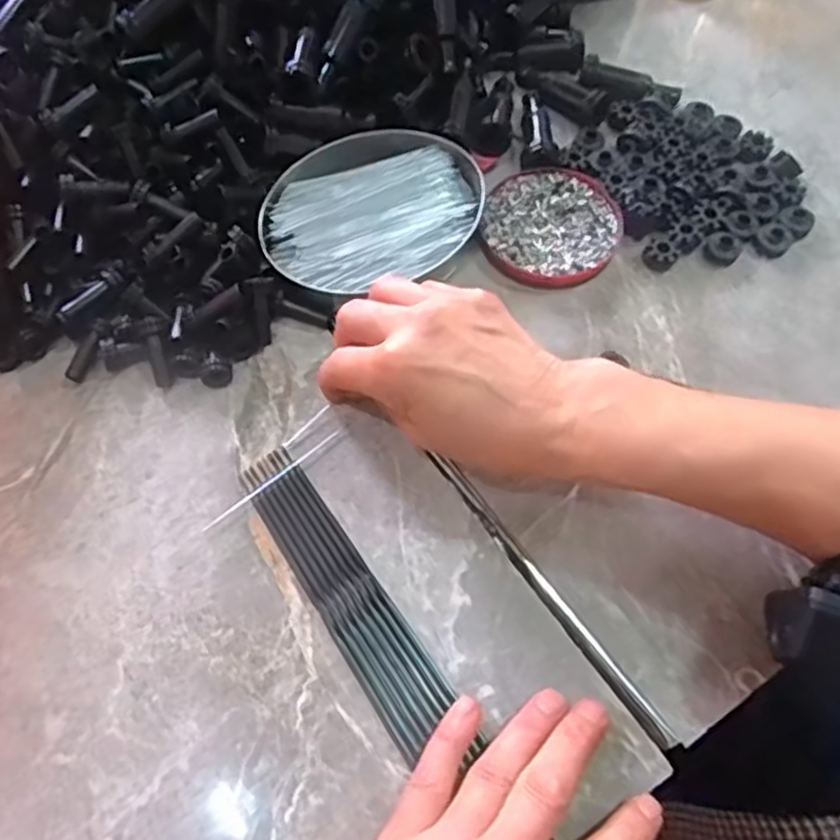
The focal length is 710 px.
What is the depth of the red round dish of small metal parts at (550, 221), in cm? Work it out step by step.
Edge pixels: (478, 231), (623, 231)
Physical size ≈ 8.8 cm
Size in pixels = 623 - 478 = 145 px
Distance from the camera = focal length · physical size / size in pixels = 710 · 8.8 / 145 = 43.1 cm
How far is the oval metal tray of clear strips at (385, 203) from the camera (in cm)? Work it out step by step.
Edge pixels: (259, 214), (481, 214)
Physical size ≈ 13.6 cm
Size in pixels = 481 - 259 = 222 px
Distance from the camera = focal length · physical size / size in pixels = 710 · 13.6 / 222 = 43.5 cm
